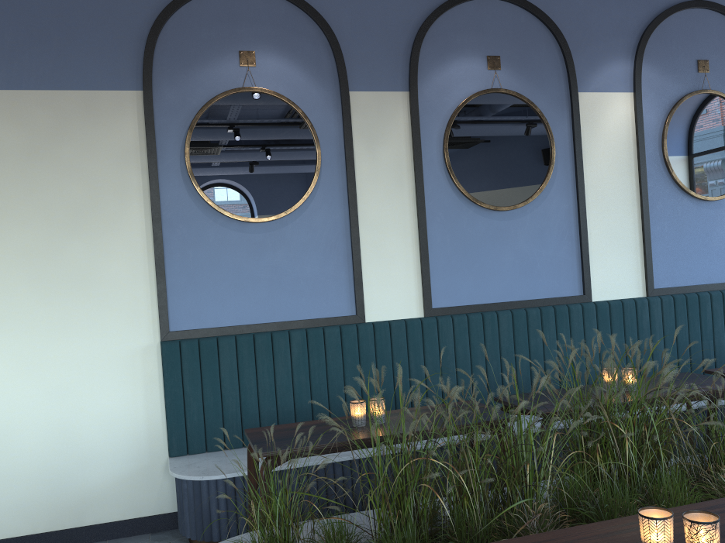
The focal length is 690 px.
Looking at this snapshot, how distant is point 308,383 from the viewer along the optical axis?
435cm

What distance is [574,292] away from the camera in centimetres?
498

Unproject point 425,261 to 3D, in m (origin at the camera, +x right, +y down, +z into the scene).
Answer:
(0.42, -0.07, 4.64)

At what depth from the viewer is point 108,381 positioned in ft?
13.5

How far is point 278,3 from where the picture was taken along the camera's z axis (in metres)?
4.42

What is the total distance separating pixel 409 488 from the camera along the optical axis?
2.49 meters

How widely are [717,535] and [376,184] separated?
3.31 meters

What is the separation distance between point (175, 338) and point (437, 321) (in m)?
1.70

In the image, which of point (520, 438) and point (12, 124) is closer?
point (520, 438)

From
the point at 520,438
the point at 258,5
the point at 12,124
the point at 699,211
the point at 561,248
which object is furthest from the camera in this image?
the point at 699,211

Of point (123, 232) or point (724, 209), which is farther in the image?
point (724, 209)

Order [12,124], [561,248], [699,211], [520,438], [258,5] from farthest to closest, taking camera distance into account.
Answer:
1. [699,211]
2. [561,248]
3. [258,5]
4. [12,124]
5. [520,438]

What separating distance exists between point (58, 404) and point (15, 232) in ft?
3.39

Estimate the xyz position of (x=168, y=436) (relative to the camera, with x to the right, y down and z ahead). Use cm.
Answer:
(-116, 99, 412)

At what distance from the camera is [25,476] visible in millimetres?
3966

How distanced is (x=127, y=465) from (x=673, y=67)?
4789mm

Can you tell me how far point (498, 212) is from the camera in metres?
4.83

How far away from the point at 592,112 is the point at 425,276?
179 centimetres

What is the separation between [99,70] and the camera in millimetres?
4114

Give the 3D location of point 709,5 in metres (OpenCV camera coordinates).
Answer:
(2.68, -2.05, 5.32)

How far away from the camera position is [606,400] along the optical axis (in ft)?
8.67

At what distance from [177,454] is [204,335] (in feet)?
2.38
